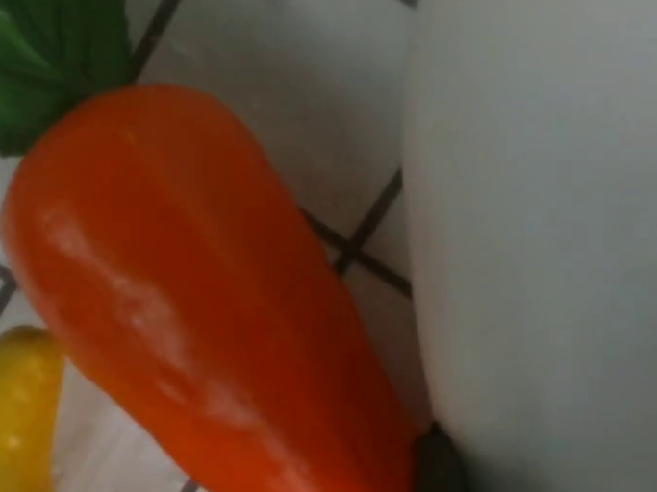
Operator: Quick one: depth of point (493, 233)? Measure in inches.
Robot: 3.8 inches
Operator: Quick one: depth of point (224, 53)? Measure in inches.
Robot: 6.3 inches
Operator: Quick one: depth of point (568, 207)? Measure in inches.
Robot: 3.6 inches
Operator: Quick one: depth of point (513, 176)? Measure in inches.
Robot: 3.7 inches
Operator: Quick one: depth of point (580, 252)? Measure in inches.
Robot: 3.6 inches
